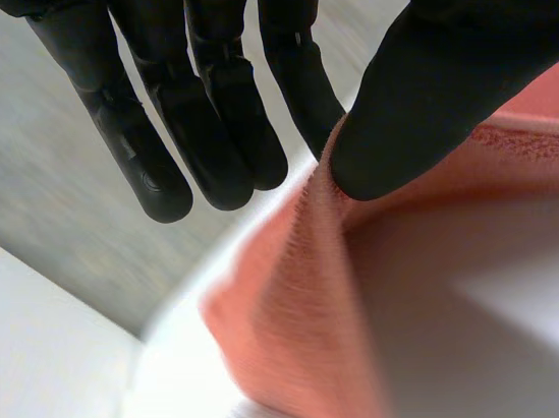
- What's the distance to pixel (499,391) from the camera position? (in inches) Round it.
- about 6 inches
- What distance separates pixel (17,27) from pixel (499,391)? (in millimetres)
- about 646 millimetres
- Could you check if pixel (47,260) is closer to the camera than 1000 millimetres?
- yes
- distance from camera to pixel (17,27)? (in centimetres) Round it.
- about 52 centimetres
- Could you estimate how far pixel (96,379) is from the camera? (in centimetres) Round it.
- about 47 centimetres
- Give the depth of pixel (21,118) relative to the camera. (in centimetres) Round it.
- about 54 centimetres
